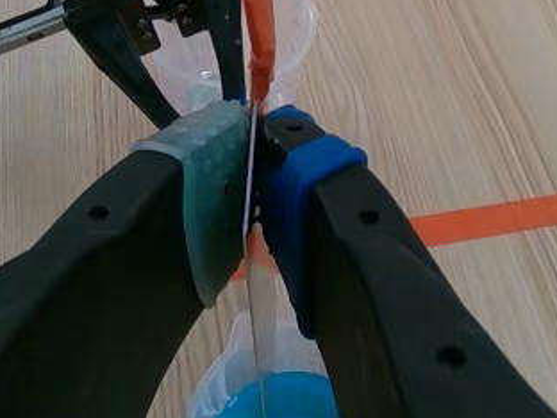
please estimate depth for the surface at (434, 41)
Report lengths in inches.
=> 19.1 in
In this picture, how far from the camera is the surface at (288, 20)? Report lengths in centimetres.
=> 48.0 cm
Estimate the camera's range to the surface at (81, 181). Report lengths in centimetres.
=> 42.4 cm
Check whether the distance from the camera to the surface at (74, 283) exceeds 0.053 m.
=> Yes
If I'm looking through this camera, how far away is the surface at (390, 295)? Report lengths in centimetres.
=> 7.6 cm
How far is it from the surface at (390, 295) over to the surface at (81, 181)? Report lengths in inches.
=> 14.6 in
